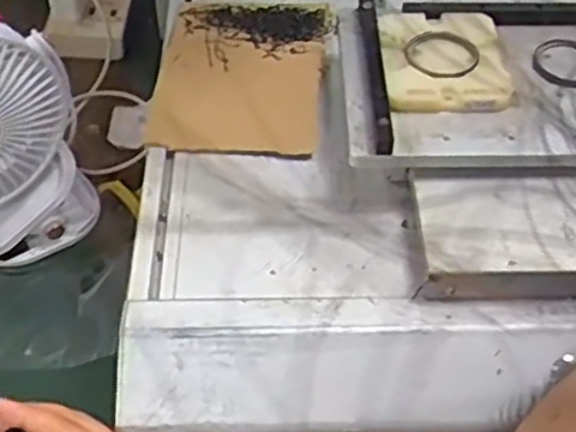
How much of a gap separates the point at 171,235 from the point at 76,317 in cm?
24.3

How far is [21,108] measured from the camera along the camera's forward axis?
599mm

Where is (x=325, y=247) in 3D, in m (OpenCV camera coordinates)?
(0.022, 0.019, 0.470)

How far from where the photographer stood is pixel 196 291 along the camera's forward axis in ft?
1.49

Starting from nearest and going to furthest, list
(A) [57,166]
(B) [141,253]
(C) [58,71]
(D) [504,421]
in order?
(D) [504,421], (B) [141,253], (C) [58,71], (A) [57,166]

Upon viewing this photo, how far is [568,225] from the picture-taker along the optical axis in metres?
0.45

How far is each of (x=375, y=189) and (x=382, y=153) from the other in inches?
1.78

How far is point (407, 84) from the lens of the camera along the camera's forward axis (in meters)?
0.49

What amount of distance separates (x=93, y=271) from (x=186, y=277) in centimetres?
25.0

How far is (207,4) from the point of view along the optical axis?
62.5 centimetres

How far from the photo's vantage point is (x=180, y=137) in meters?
0.56

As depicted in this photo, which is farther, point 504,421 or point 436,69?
point 436,69

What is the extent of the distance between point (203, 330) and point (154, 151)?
0.14 metres

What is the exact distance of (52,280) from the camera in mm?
671

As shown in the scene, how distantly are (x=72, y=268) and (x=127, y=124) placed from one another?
14.6 cm

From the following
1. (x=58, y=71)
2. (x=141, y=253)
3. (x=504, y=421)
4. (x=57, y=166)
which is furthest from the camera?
(x=57, y=166)

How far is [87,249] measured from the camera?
0.68 meters

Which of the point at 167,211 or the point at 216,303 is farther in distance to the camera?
the point at 167,211

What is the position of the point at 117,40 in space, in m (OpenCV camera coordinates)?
(-0.168, -0.173, 0.800)

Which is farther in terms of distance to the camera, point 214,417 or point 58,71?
point 58,71

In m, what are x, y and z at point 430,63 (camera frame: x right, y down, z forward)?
(0.089, -0.095, 0.500)

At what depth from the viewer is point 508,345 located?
1.419ft

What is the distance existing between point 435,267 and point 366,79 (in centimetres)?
12.4
